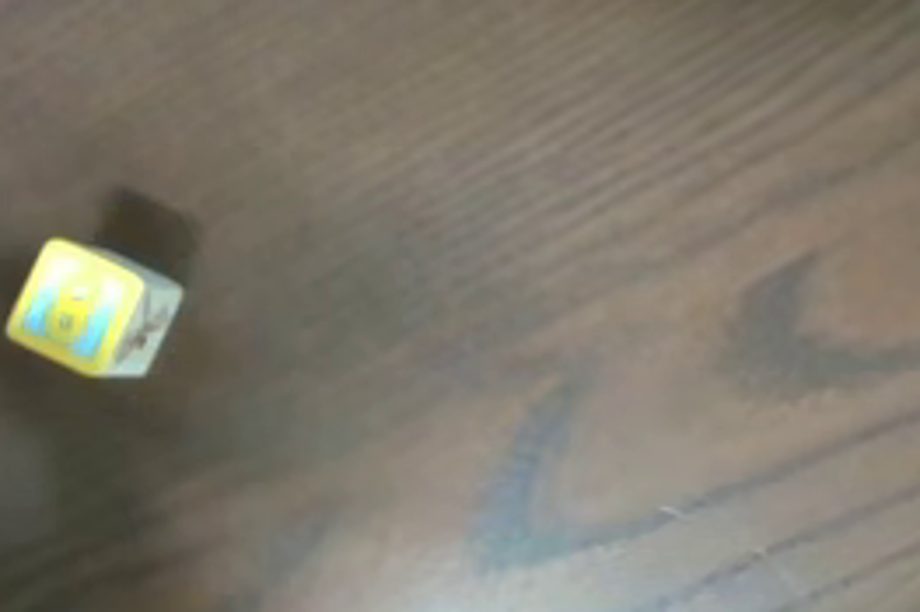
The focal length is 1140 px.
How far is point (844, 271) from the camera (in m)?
0.34
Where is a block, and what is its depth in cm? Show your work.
Position in the image: (92, 312)
Edges: (29, 283), (160, 341)
Size in the image = sqrt((160 - 29)**2 + (341 - 283)**2) = 143 px
Actual size ~ 3.8 cm
Distance from the camera = focal length * actual size / size in the image = 1140 * 3.8 / 143 = 30.3 cm
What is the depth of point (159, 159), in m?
0.34
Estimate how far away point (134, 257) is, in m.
0.34
